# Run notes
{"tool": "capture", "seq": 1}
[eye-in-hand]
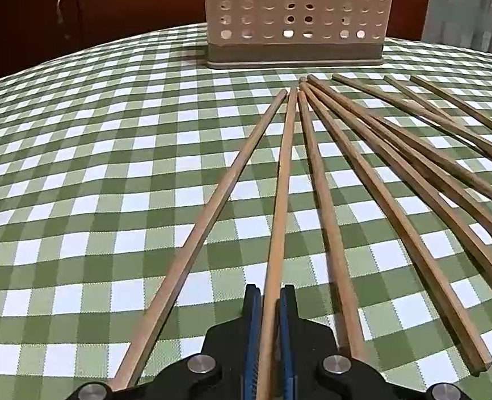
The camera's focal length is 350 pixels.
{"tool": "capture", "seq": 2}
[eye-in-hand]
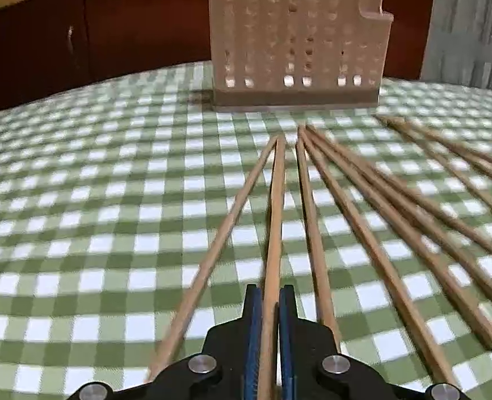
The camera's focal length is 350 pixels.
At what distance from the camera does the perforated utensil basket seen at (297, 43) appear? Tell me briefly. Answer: Measured from the camera, the perforated utensil basket seen at (297, 43) is 12.0 inches away.
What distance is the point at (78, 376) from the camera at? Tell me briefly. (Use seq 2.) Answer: Measured from the camera, the point at (78, 376) is 5.2 inches away.
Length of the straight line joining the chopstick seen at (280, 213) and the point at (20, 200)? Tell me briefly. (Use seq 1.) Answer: Straight-line distance, the chopstick seen at (280, 213) to the point at (20, 200): 6.2 inches.
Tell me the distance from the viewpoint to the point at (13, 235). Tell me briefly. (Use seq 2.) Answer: The camera is separated from the point at (13, 235) by 8.1 inches.
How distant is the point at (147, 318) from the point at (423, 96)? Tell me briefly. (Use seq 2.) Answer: The 3D distance between the point at (423, 96) and the point at (147, 318) comes to 16.6 inches.
